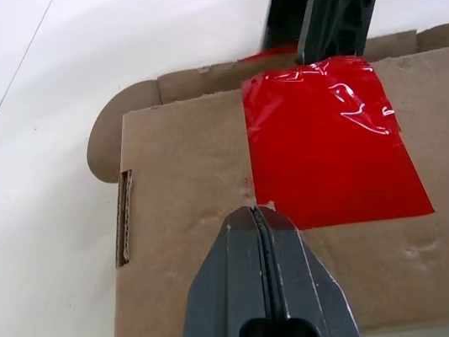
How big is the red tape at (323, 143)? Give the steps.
True size ≈ 5.0 cm
Edge pixels: (250, 153), (400, 133)
Size in pixels = sqrt((400 - 250)^2 + (153 - 133)^2) = 151 px
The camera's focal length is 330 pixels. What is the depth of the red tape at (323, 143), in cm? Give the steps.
Distance from the camera = focal length * true size / size in pixels = 330 * 5.0 / 151 = 10.9 cm
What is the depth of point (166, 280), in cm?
9.9
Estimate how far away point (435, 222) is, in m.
0.095
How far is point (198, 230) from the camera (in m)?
0.107
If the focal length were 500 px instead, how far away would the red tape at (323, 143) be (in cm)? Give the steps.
Distance from the camera = focal length * true size / size in pixels = 500 * 5.0 / 151 = 16.6 cm
